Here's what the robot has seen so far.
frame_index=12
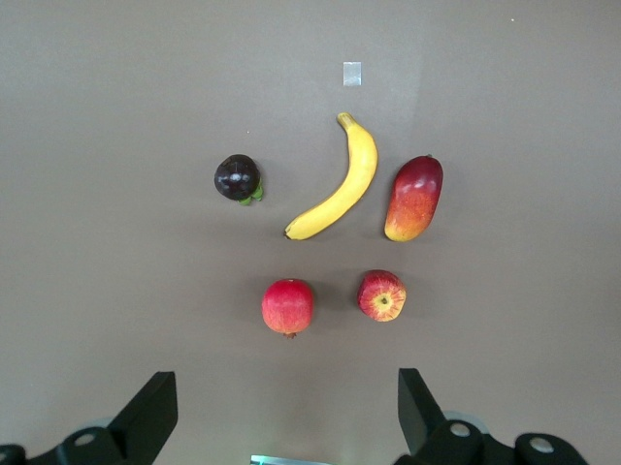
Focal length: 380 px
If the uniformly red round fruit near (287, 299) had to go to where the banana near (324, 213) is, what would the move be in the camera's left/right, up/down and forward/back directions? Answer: Right 5.1 cm, up 11.9 cm, back 0.9 cm
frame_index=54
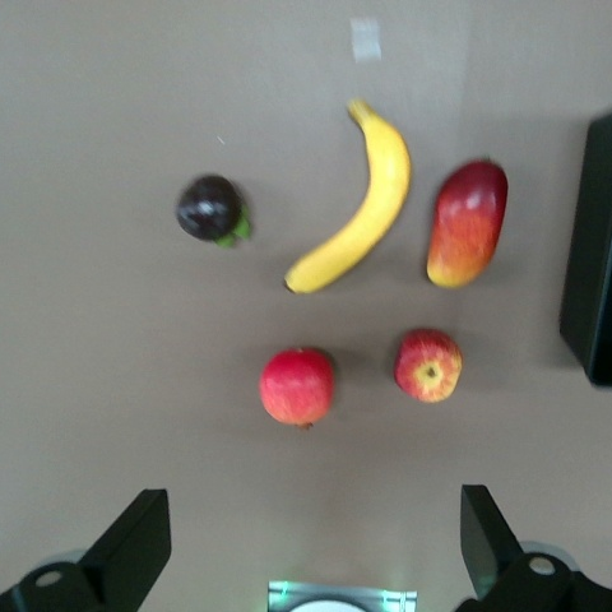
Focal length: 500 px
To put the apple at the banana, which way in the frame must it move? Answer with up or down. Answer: Up
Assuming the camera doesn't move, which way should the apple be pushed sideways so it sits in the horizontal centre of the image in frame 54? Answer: Left
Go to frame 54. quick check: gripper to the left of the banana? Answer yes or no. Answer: Yes
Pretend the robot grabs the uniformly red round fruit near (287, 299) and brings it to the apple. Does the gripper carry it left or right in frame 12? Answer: Right
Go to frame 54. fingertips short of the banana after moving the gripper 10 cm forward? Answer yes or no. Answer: Yes
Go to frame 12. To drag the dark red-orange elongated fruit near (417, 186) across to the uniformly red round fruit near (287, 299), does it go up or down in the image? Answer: Down
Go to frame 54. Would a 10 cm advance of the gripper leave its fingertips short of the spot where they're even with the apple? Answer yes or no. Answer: Yes
